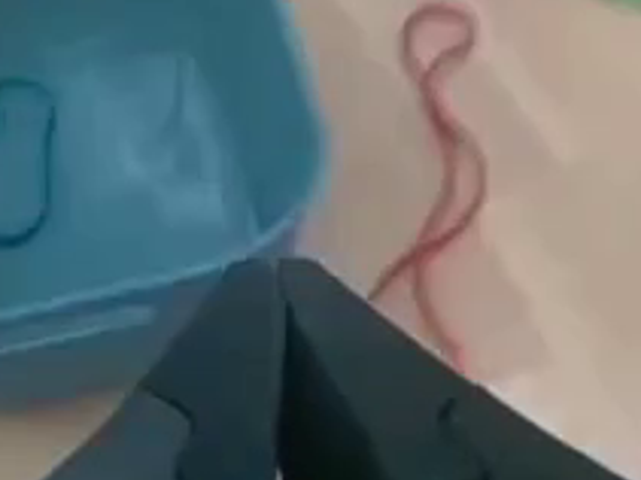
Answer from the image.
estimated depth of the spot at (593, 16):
36 cm
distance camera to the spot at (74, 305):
21 cm
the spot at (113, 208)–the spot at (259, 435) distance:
25 cm
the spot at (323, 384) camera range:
8 cm
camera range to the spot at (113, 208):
31 cm
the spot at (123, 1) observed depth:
35 cm
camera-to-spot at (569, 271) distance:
31 cm
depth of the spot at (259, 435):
7 cm
